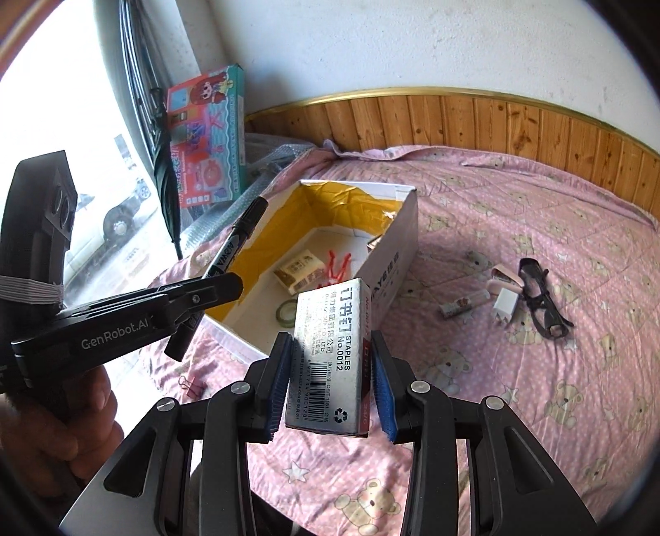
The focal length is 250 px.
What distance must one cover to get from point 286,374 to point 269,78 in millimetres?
969

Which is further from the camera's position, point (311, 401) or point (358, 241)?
point (358, 241)

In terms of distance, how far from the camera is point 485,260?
1.184 ft

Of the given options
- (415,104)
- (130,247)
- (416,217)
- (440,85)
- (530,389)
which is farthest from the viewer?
(130,247)

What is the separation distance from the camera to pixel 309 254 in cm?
44.3

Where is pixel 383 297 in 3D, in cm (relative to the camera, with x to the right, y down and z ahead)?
(7.2, 3.1, 31.4)

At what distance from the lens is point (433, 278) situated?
0.37m

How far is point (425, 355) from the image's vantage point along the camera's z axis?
288 mm

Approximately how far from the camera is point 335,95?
0.65m

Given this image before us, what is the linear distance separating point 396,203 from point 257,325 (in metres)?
0.29

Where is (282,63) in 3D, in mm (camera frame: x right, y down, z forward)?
(-148, -706, 631)

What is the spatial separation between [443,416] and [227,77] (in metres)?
0.94

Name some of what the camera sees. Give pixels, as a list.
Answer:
- pink bear-print sheet (536, 392)

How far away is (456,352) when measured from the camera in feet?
0.91

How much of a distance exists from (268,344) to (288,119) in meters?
0.80

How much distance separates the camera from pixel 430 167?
1.980ft

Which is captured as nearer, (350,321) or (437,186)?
(350,321)

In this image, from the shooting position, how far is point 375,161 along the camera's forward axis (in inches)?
27.83
